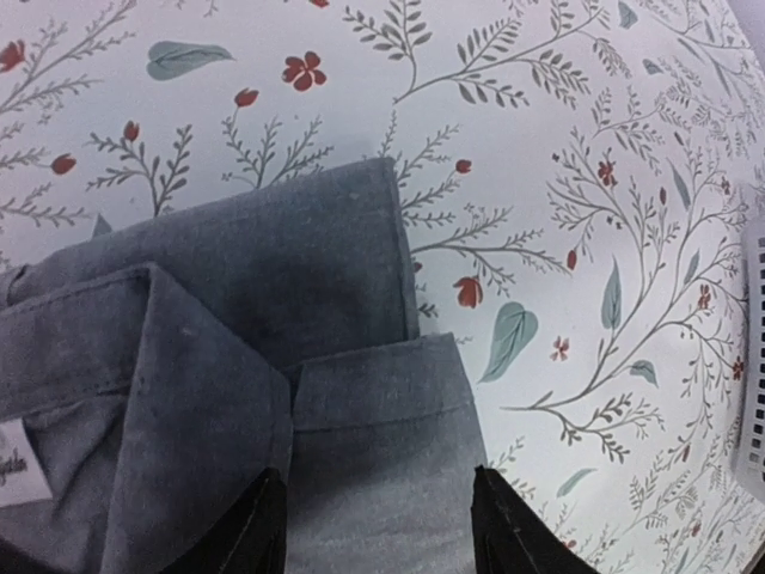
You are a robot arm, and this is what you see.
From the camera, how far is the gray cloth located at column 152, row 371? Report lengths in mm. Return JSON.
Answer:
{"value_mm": 80}
